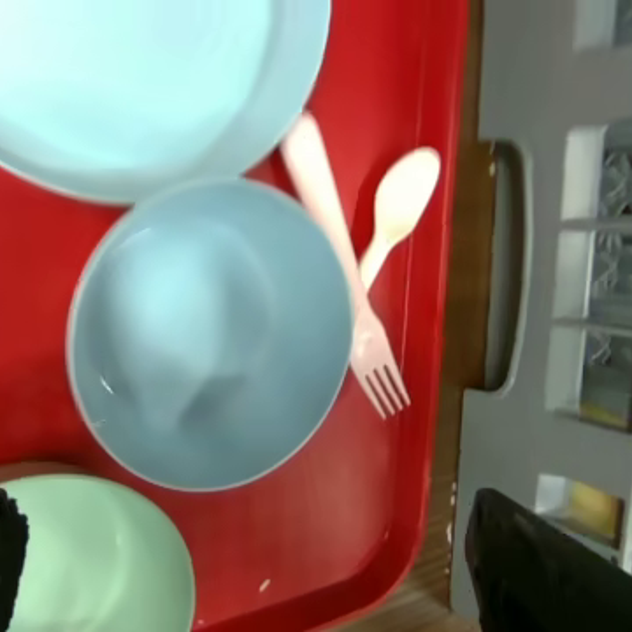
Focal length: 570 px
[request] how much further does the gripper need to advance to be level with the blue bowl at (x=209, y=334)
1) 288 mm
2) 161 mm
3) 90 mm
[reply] 2)
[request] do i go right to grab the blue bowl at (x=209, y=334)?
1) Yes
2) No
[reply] 2)
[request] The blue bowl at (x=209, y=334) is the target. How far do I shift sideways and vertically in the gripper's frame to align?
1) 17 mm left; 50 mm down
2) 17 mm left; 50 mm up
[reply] 1)
